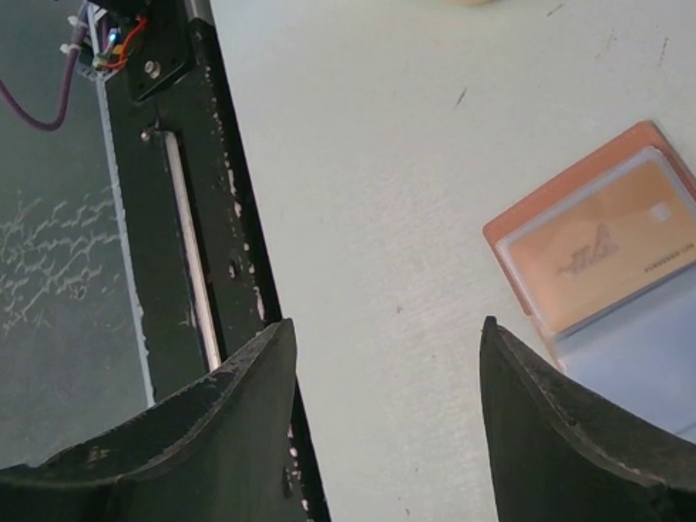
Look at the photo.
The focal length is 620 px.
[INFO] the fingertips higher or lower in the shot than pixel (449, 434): higher
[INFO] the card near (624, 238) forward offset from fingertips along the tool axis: 12.2 centimeters
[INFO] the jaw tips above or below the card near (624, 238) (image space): below
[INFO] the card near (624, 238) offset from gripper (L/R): right: 11.7 centimeters
